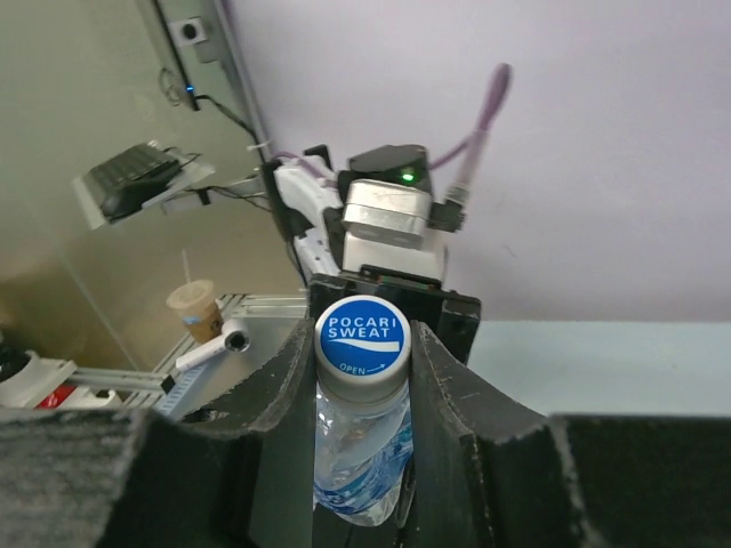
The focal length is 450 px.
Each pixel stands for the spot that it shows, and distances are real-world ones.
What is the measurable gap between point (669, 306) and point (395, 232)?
768 mm

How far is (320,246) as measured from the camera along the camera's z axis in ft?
2.001

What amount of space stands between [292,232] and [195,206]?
352 millimetres

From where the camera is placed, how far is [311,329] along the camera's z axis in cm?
13.1

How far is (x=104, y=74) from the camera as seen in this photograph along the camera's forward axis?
3.285ft

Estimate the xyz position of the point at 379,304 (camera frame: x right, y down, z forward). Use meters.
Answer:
(0.003, 0.008, 0.134)

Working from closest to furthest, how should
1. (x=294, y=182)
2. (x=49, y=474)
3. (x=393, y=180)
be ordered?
(x=49, y=474) → (x=393, y=180) → (x=294, y=182)

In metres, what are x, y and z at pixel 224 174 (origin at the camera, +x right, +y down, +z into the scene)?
(-0.284, -0.200, 0.866)

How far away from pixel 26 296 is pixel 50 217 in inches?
20.59

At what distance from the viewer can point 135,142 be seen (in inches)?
42.72

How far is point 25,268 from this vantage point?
5.263ft

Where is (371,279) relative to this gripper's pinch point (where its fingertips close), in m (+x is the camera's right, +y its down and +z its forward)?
(0.002, -0.015, 0.128)

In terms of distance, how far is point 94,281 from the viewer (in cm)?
152.9

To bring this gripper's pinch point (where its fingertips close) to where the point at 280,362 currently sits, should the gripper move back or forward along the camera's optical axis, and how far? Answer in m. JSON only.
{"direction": "back", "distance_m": 0.046}

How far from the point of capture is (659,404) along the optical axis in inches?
24.46

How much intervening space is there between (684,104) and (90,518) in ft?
2.599

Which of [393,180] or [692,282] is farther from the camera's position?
[692,282]

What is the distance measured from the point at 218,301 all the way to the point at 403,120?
64.2cm

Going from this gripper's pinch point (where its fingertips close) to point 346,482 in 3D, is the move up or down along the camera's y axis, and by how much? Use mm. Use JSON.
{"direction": "down", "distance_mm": 67}

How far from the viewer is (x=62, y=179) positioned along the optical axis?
1266mm

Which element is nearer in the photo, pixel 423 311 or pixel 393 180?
pixel 423 311

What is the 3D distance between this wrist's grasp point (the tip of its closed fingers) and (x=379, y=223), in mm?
98

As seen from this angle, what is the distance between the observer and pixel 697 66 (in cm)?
59.4

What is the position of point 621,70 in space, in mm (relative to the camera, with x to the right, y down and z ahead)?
(352, -290, 619)

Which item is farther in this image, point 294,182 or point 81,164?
point 81,164

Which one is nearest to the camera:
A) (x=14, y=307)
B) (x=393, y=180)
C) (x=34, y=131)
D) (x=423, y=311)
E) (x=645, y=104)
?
(x=423, y=311)

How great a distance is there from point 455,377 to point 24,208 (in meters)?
1.734
